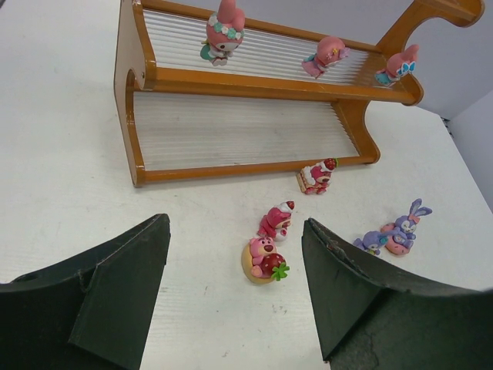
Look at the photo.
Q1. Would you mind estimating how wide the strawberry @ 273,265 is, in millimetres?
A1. Approximately 32 millimetres.

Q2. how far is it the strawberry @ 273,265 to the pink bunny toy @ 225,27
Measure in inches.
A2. Around 11.0 inches, point to point.

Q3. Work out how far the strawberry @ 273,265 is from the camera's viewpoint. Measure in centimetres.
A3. 37.9 centimetres or so.

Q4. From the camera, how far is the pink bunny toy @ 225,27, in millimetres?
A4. Approximately 321 millimetres.

